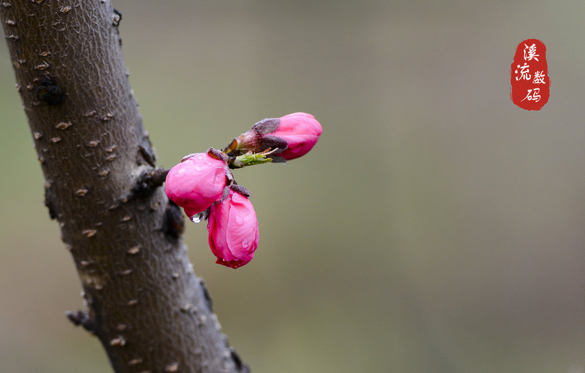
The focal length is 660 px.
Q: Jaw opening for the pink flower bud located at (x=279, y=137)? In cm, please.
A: 1.1 cm
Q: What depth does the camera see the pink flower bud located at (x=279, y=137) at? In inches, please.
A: 6.2 in
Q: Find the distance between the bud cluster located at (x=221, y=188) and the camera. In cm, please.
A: 14.2 cm
